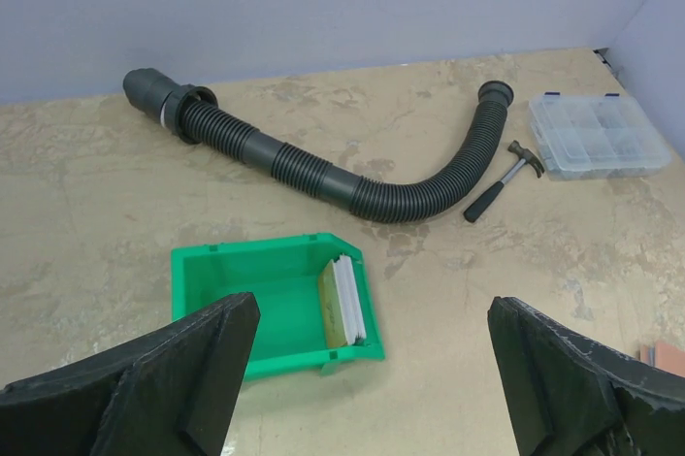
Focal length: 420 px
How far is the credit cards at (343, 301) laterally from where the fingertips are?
left: 4.0 centimeters
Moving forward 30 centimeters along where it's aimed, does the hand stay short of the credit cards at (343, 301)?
no
